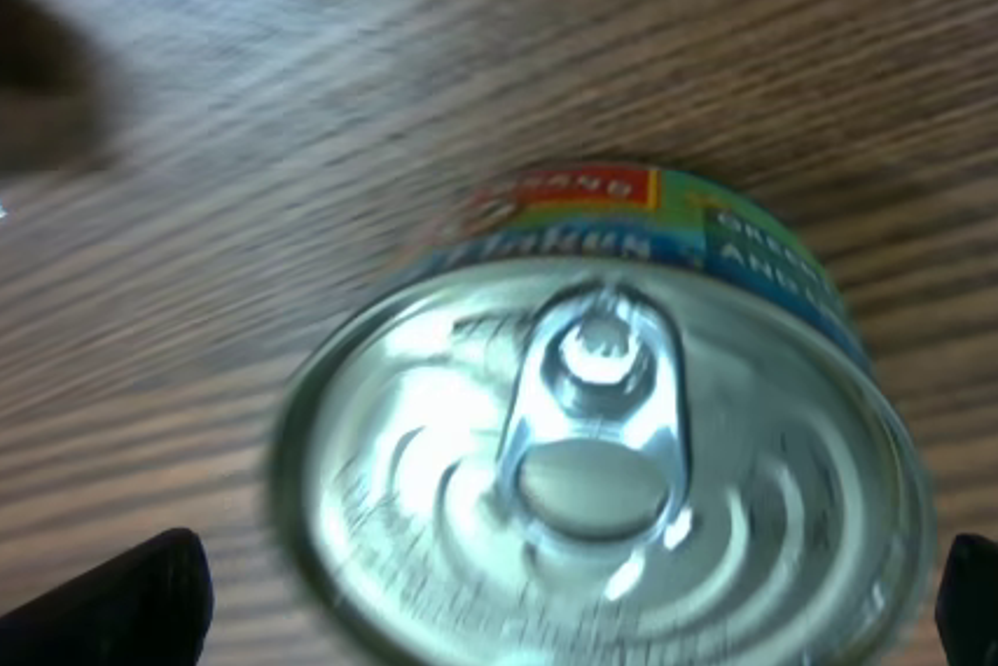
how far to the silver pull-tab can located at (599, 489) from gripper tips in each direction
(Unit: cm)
right 0.3; up 1.6; back 0.5

